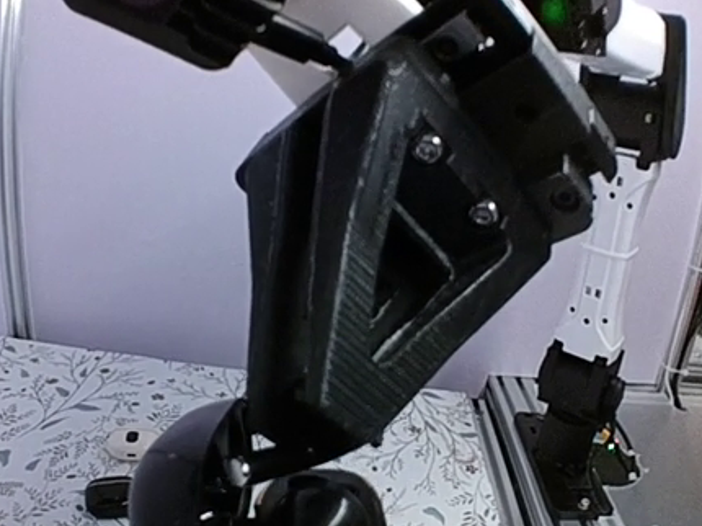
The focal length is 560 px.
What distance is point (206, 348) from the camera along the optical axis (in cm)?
78.1

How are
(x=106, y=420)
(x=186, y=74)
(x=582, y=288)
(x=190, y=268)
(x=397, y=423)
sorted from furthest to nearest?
(x=190, y=268), (x=186, y=74), (x=397, y=423), (x=106, y=420), (x=582, y=288)

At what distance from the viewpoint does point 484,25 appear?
0.125 m

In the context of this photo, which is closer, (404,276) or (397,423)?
(404,276)

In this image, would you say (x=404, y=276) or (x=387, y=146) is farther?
(x=404, y=276)

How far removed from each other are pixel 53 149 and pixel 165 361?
0.352 m

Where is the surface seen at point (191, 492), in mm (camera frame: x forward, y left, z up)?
(68, 21, -31)

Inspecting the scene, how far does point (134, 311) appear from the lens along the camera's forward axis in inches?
30.47

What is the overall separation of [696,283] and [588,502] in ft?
1.315

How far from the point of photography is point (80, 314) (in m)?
0.781

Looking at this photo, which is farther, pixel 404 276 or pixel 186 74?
pixel 186 74

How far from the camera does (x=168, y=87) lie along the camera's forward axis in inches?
27.16

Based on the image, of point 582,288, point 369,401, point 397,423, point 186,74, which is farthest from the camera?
point 186,74

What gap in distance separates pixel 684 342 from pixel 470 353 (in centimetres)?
33.6

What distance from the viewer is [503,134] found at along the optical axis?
134 mm

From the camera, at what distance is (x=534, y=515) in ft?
1.582

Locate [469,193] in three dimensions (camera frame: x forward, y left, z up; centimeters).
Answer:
(12.5, -2.7, 1.6)

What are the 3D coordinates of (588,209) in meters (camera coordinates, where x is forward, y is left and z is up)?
(0.134, -0.061, 0.014)

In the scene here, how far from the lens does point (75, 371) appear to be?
0.672 meters

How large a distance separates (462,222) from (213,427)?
76 millimetres

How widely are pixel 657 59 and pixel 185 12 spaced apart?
406 millimetres

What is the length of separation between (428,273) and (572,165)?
46 millimetres

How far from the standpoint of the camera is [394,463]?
0.559 metres
